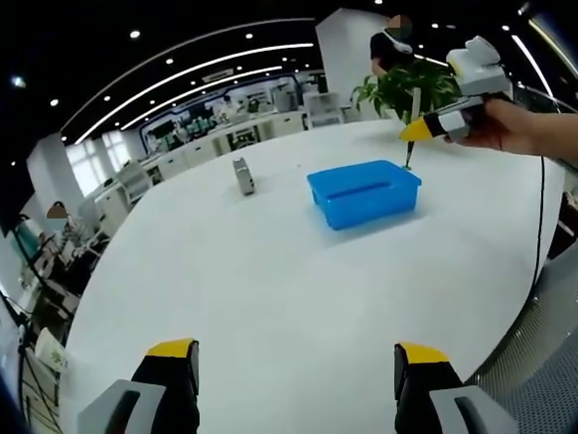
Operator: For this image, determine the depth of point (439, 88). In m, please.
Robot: 0.451 m.
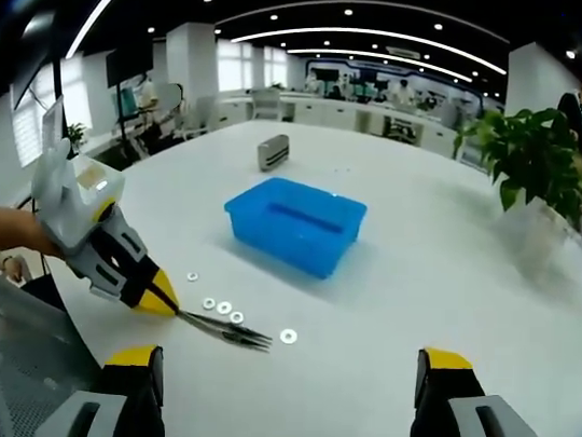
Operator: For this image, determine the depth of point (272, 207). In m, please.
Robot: 0.392 m.
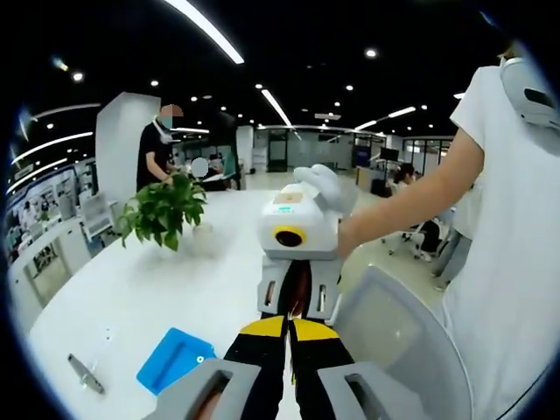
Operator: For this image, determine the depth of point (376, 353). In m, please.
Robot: 0.308 m.
